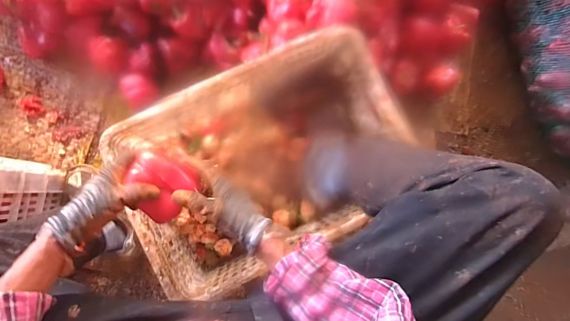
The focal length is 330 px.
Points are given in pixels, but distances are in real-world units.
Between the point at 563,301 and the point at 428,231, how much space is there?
0.679 metres

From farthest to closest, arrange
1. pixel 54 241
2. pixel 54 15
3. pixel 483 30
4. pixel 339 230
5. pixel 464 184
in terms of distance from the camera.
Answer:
pixel 483 30, pixel 54 15, pixel 339 230, pixel 464 184, pixel 54 241

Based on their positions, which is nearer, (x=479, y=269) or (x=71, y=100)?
(x=479, y=269)

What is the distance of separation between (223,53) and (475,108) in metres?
0.650

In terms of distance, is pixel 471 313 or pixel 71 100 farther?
pixel 71 100

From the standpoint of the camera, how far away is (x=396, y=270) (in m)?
0.409

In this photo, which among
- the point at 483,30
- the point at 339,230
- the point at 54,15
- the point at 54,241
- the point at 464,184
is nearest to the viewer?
the point at 54,241

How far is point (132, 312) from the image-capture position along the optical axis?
0.420 m

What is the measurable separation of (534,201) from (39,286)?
1.757ft

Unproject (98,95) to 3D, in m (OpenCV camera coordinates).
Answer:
(-0.440, -0.155, 0.773)

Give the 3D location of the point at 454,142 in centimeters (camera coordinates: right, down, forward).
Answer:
(43.6, -4.7, 84.2)

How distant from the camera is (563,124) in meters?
0.738

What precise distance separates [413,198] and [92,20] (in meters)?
0.790

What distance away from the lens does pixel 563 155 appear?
2.506ft

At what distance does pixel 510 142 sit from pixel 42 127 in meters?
1.133

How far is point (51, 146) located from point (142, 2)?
0.391m

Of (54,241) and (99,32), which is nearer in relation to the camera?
(54,241)

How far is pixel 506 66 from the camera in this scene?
82.5cm

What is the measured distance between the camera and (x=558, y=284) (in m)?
0.781

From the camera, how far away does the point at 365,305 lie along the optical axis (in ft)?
1.236

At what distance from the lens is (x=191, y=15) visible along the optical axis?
69.6 centimetres

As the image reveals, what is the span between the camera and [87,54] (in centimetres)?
77.0

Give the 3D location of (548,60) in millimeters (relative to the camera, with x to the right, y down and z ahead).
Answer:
(596, -227, 740)
